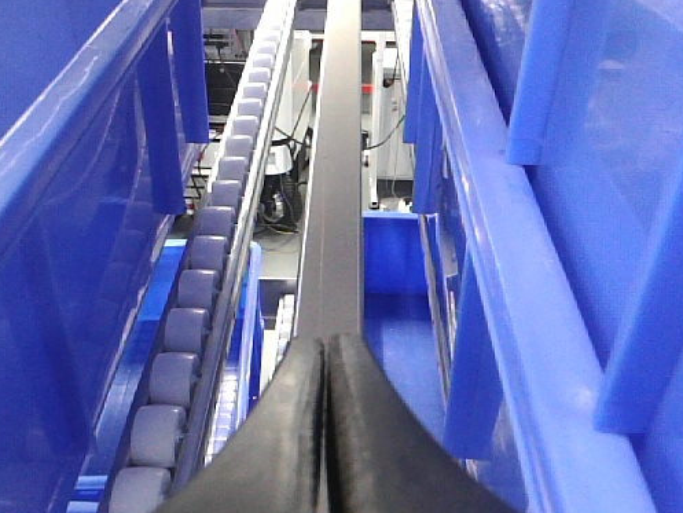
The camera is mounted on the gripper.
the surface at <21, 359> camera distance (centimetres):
23.8
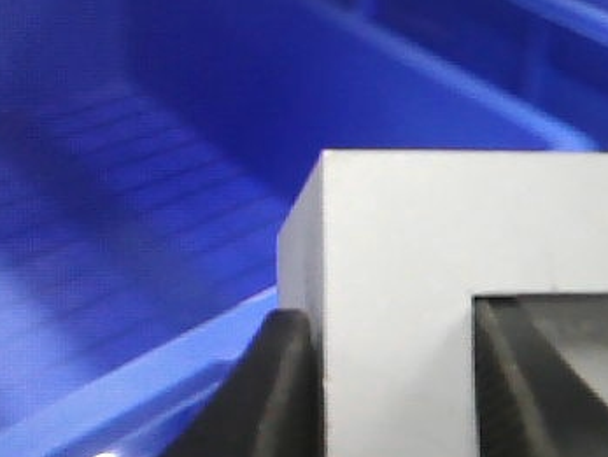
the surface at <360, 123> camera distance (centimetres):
53.6
